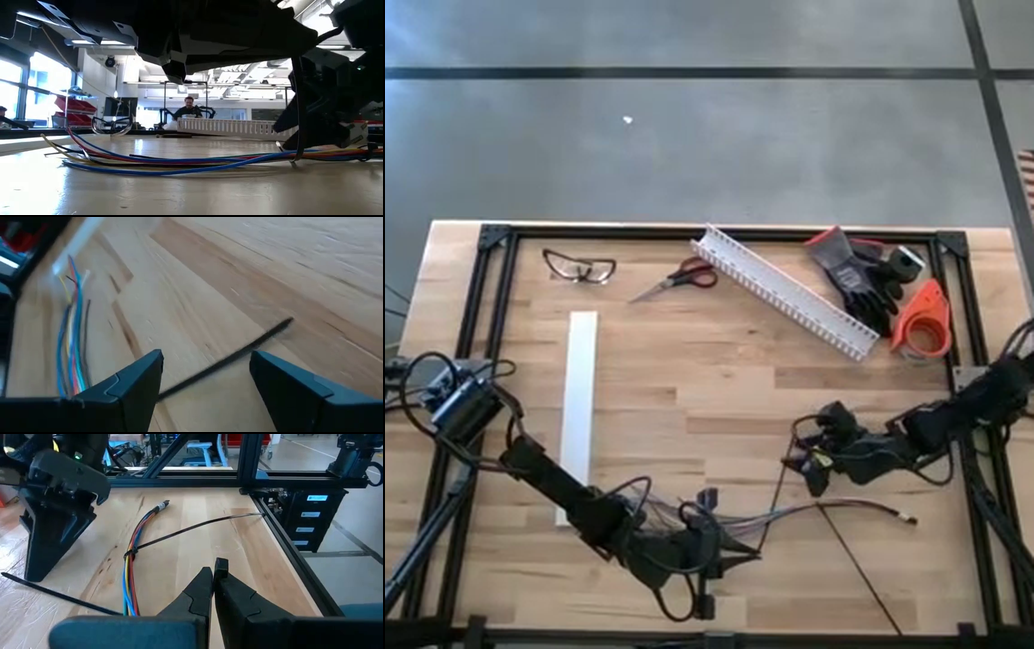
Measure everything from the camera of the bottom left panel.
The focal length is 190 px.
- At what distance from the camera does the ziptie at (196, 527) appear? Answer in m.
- 0.309 metres
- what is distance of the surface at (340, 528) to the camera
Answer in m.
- 1.979 metres
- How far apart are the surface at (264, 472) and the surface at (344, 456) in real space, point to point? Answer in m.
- 0.191 metres
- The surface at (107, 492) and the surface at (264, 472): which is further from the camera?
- the surface at (264, 472)
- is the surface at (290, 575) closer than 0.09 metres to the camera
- nope
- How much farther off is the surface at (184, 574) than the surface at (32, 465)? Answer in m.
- 0.087 metres
